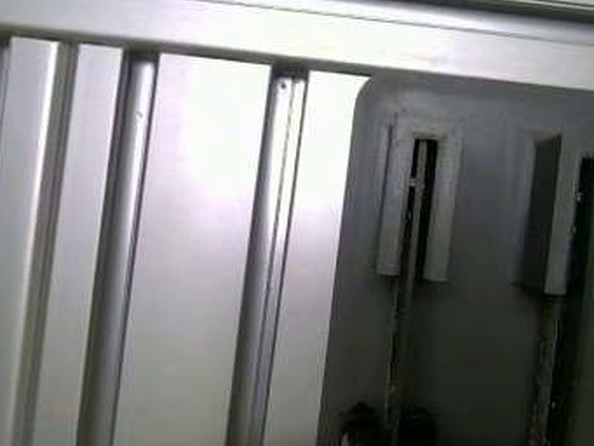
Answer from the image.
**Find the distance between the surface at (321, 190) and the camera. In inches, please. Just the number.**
6.9

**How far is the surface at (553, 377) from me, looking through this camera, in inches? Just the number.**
6.0

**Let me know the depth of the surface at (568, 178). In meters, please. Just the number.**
0.143

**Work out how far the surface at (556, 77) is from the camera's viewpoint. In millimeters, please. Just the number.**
169

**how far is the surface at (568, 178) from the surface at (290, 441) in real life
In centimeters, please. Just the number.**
9.5

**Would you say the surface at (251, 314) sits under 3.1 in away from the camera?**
No.

